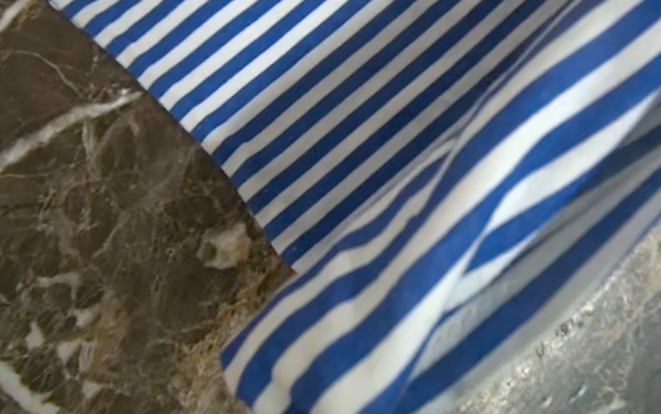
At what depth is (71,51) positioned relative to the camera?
0.17 m

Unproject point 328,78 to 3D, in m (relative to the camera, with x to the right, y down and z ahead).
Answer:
(-0.001, -0.039, 0.160)

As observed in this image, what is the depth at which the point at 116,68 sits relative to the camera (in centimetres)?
16.6

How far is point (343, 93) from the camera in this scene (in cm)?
16.1

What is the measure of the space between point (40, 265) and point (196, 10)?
0.296 ft

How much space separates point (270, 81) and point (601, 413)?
143 millimetres

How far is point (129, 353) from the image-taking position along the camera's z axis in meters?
0.17

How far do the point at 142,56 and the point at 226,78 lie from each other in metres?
0.03

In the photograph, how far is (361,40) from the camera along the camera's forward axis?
159 millimetres

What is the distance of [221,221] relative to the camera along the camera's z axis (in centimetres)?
16.8

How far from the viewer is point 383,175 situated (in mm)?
161

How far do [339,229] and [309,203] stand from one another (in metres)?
0.01

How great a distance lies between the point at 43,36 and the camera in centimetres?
16.5

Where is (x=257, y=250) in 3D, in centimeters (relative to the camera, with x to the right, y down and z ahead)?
(-2.3, 1.2, 16.9)

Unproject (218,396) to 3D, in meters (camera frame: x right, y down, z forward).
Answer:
(-0.035, 0.053, 0.171)

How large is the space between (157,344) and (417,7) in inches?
5.10

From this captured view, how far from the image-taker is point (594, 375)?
17.2 cm

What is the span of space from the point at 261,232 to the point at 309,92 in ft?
0.15
